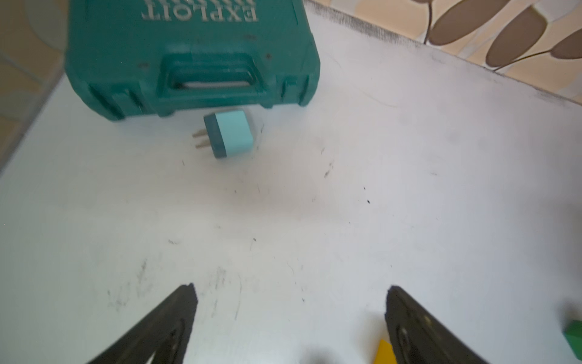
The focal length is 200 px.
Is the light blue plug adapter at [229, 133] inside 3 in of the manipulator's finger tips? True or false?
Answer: False
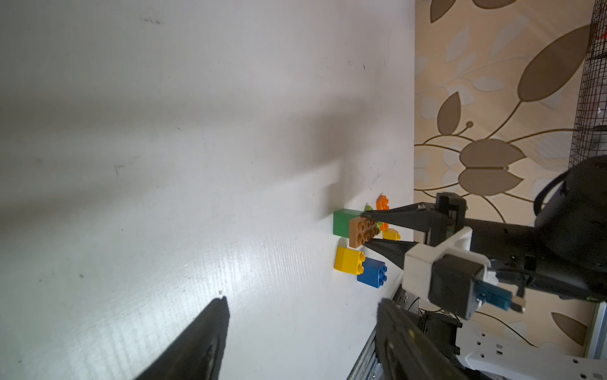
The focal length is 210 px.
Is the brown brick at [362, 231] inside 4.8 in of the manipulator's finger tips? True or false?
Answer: False
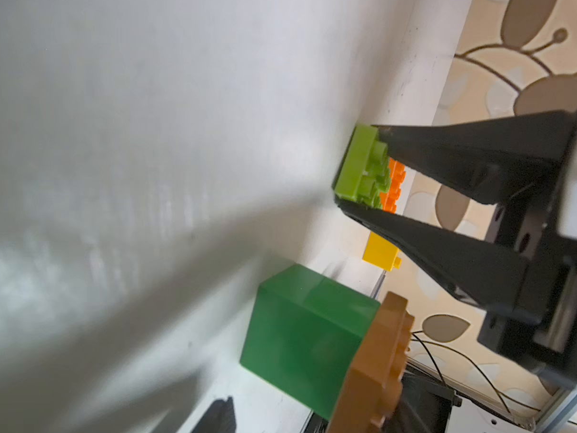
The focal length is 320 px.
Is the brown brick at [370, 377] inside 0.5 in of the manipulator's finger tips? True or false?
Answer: False
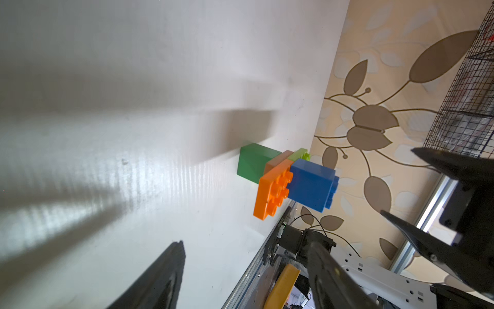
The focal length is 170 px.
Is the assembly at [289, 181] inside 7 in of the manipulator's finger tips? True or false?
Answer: True
